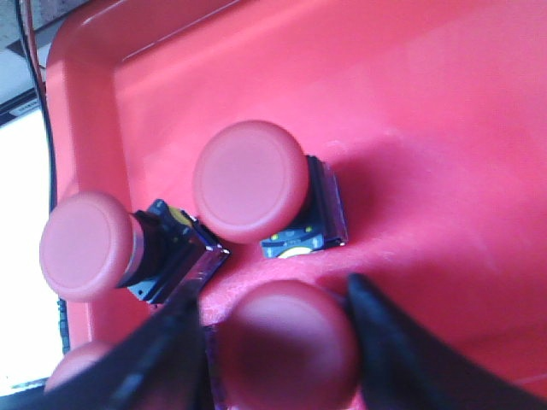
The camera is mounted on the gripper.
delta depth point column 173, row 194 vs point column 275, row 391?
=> About 135 mm.
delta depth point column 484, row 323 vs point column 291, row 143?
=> About 37 mm.
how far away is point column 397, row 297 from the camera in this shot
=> About 177 mm.
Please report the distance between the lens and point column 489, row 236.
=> About 171 mm.
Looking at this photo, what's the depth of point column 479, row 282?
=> About 168 mm.
